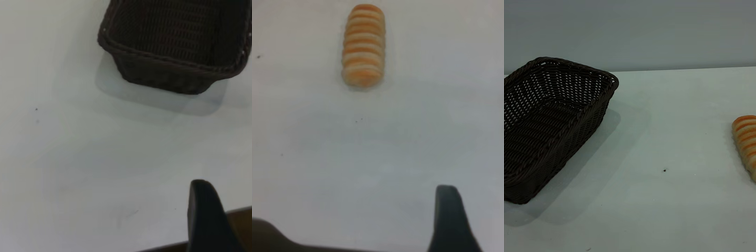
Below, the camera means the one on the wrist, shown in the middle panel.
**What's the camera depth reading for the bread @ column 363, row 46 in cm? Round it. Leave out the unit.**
47

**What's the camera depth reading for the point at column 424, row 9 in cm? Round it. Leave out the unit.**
56

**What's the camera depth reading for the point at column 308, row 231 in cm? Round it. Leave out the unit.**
40

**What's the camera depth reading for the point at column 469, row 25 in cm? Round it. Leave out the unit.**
55

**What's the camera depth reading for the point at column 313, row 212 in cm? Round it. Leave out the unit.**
41

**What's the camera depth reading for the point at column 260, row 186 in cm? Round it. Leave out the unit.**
42

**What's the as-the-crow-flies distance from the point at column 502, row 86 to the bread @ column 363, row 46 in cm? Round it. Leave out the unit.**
22

